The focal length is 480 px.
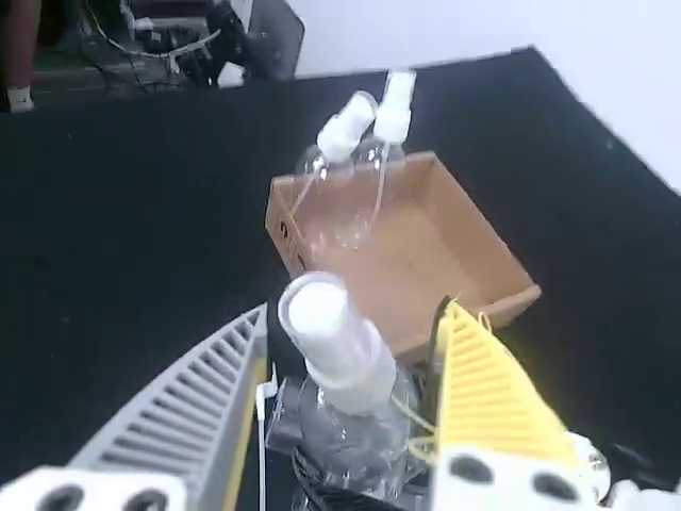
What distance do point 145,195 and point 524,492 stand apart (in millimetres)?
395

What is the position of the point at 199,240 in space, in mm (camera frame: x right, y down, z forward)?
(-103, -7, 395)

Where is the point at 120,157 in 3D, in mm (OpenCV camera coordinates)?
(-183, -82, 433)

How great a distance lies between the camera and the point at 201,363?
0.10 m

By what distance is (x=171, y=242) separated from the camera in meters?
0.39

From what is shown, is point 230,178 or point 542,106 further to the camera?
point 542,106

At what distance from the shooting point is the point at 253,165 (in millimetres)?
462

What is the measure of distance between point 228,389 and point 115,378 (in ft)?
0.82

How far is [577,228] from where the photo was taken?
51.7cm

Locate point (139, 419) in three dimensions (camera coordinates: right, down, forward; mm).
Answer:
(-34, 31, 88)

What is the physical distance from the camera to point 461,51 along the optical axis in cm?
80.4

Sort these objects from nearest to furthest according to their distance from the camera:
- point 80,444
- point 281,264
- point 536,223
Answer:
point 80,444 → point 281,264 → point 536,223

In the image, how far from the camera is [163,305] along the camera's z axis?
354 mm

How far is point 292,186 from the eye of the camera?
1.221ft

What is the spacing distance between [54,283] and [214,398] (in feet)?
0.99

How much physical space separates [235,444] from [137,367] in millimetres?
252

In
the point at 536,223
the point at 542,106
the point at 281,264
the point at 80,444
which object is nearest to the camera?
the point at 80,444

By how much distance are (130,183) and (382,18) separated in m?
0.71

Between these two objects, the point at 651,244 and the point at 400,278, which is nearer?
the point at 400,278

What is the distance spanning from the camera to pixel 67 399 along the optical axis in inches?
11.88

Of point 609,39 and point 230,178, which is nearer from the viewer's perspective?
point 230,178

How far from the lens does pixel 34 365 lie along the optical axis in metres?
0.31

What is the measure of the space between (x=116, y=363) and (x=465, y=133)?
45.5 centimetres
